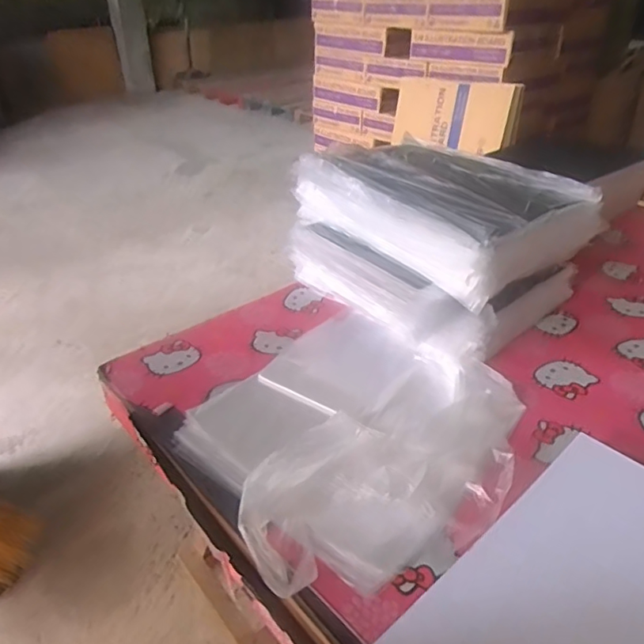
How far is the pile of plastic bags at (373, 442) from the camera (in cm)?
69.2
